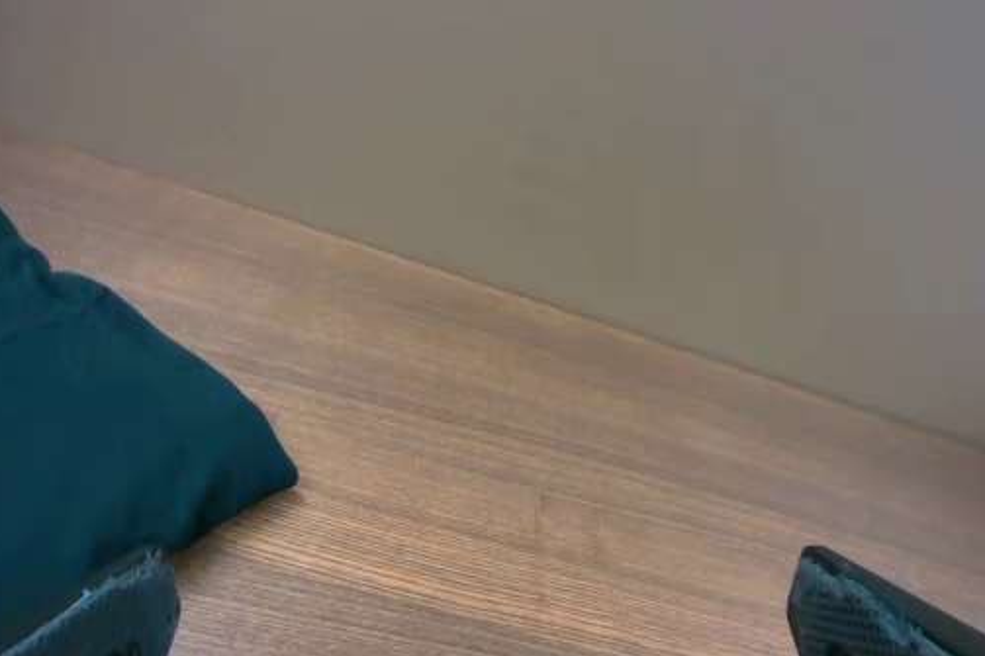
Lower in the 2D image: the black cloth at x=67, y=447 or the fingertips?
the fingertips
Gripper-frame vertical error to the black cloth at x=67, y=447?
down by 84 mm
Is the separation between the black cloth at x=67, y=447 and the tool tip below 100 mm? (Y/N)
N
